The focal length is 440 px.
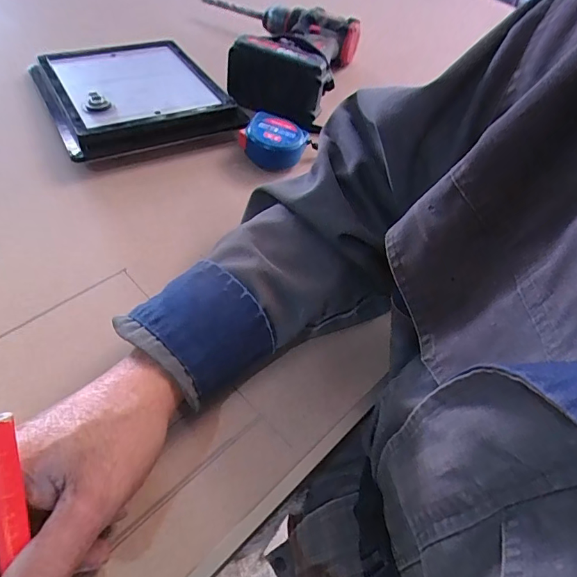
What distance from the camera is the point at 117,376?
0.826 feet

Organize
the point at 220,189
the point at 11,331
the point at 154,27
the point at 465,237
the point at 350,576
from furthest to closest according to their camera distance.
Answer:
the point at 154,27 > the point at 220,189 > the point at 350,576 > the point at 11,331 > the point at 465,237

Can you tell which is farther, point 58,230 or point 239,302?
point 58,230

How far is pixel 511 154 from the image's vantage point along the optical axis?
0.236m

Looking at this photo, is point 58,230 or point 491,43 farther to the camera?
point 58,230

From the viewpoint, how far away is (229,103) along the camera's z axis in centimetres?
50.5

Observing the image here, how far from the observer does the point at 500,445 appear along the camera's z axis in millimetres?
197

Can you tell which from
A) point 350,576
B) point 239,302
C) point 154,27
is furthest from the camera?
point 154,27

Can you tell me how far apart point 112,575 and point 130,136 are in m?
0.377

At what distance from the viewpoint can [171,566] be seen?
25.9 centimetres

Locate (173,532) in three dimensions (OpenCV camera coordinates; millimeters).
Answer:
(-70, 147, 269)

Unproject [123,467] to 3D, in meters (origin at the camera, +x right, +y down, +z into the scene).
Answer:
(-0.083, 0.090, 0.223)

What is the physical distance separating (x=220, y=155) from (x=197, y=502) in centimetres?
34.9

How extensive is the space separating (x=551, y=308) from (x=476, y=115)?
0.454ft

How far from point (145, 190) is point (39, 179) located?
10.5cm

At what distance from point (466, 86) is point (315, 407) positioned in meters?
0.242

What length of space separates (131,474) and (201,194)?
0.296m

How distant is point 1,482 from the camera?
19.5cm

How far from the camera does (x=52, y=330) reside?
0.340 m

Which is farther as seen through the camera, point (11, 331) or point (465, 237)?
point (11, 331)

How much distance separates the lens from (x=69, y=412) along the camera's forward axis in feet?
0.752

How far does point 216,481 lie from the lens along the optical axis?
0.955ft

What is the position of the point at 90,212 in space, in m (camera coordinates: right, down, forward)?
(-0.181, -0.069, 0.406)
